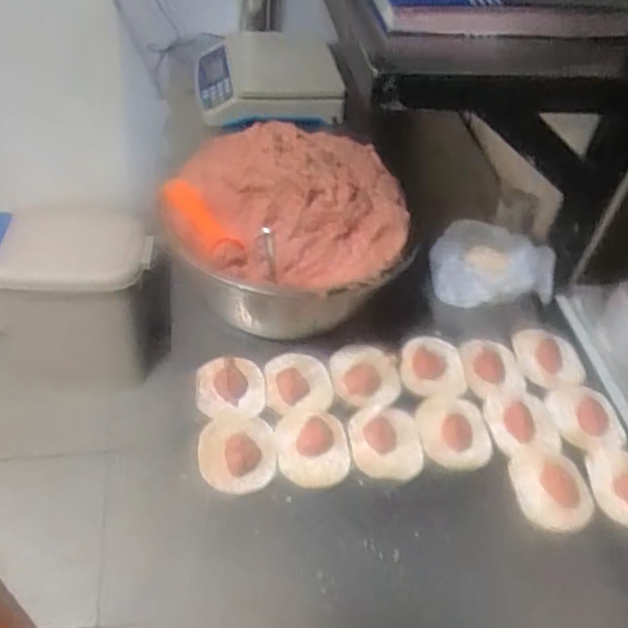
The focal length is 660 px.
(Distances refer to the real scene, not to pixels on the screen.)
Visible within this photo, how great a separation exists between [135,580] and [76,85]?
104.9 cm

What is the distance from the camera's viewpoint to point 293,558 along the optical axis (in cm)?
57.2

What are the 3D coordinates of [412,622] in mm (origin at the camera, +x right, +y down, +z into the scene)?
(82, 256, 547)

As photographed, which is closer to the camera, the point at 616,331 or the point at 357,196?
the point at 357,196

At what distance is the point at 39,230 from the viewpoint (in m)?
1.546

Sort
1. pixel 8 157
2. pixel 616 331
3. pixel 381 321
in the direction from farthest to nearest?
pixel 8 157, pixel 381 321, pixel 616 331

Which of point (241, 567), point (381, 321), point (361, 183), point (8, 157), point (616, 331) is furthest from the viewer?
point (8, 157)

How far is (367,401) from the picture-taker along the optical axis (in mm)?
695

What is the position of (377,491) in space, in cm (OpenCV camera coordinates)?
(6.1, 16.9, 62.9)

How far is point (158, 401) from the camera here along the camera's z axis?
1559 millimetres

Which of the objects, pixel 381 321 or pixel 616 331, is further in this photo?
pixel 381 321

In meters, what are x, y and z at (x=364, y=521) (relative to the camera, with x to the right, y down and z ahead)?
(0.046, 0.191, 0.604)

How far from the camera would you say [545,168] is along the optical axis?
72.5cm

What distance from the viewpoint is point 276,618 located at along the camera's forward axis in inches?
21.23

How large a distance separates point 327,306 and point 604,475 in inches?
12.90

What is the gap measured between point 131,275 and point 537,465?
1.049 metres

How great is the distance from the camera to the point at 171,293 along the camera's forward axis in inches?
56.13

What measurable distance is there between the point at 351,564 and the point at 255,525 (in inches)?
3.63

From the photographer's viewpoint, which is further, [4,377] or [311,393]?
[4,377]

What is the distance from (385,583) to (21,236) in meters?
1.318

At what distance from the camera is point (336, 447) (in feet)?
2.148

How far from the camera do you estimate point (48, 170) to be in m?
1.519

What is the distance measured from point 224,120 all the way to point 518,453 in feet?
2.438
